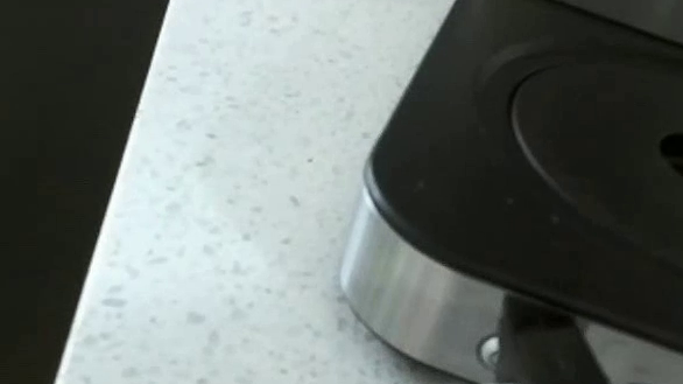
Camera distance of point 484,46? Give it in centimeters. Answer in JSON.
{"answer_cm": 26}

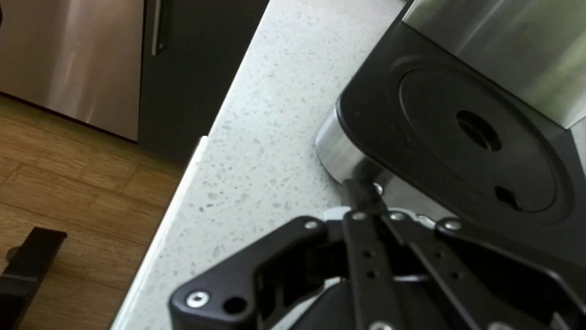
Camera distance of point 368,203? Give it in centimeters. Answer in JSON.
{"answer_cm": 14}

